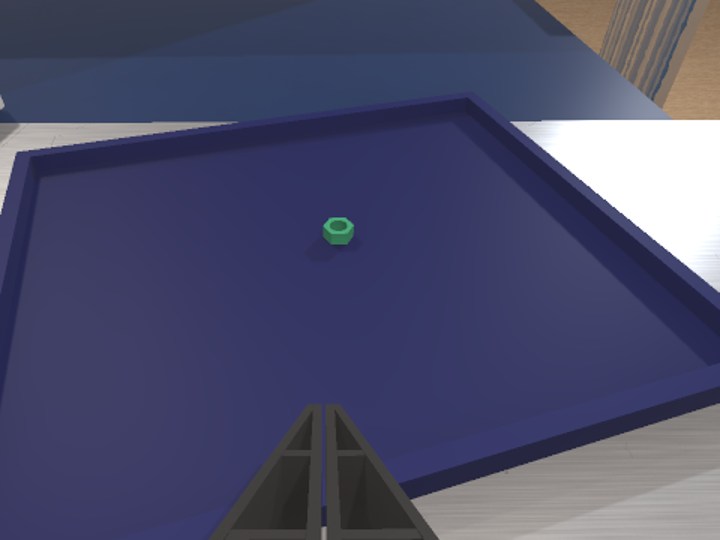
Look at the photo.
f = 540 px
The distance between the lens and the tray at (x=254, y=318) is 163 mm.
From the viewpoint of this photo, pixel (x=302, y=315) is 165 mm away.
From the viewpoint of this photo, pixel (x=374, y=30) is 381 mm away.
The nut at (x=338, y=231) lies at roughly 189 mm from the camera.
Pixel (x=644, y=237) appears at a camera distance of 190 mm.
